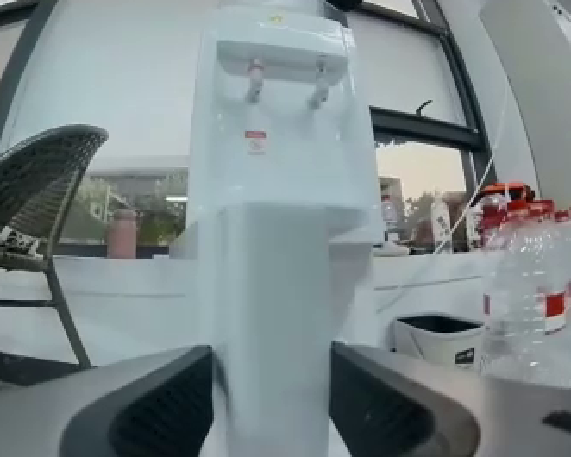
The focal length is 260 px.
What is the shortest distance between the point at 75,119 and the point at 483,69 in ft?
7.46

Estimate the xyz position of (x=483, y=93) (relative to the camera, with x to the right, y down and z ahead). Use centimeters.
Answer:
(123.0, -81.9, 130.0)

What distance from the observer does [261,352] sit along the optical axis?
8.6 centimetres

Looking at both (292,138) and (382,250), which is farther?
(382,250)

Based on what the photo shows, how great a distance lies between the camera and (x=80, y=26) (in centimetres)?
98.0

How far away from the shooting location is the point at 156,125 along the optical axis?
1.02 meters

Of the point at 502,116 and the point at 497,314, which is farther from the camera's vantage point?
the point at 502,116

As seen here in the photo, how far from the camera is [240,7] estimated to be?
1.317 feet

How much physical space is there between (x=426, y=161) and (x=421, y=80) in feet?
1.71

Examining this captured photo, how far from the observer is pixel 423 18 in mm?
1583

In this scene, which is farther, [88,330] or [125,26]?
[125,26]

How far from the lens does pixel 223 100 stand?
1.297 ft

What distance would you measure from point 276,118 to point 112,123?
975 millimetres

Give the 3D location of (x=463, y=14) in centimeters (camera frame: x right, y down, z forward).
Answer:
(124.7, -146.0, 130.8)

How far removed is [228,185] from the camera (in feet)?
1.25

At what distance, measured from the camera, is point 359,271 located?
1.273ft

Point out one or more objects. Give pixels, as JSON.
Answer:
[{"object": "water dispenser", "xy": [287, 111]}]

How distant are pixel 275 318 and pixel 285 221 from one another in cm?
3.4
